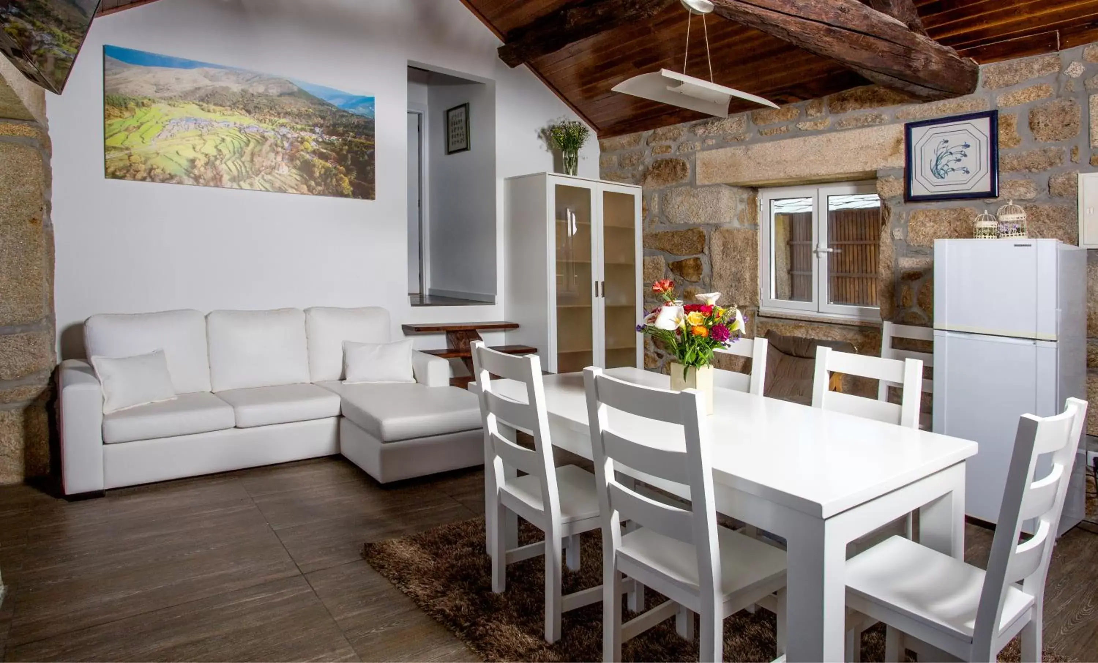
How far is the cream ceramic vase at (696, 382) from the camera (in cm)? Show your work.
Edges: (709, 365), (709, 415)
Real span ≈ 15.7 cm
Span in pixels = 415 − 365 = 50 px
Focal length ≈ 710 px
Distance = focal length × real span / span in pixels = 710 × 15.7 / 50 = 222.9 cm
